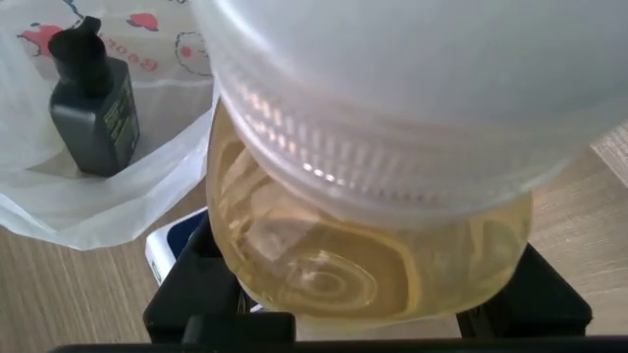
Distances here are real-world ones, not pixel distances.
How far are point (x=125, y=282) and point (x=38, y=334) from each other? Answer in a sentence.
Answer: From point (x=125, y=282) to point (x=38, y=334) it is 2.4in.
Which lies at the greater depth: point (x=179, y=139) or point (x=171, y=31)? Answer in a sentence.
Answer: Of point (x=179, y=139) and point (x=171, y=31), the more remote from the camera is point (x=171, y=31).
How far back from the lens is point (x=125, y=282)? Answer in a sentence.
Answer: The camera sees point (x=125, y=282) at a depth of 10.5in.
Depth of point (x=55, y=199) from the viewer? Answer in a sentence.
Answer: Measured from the camera, point (x=55, y=199) is 9.4in away.
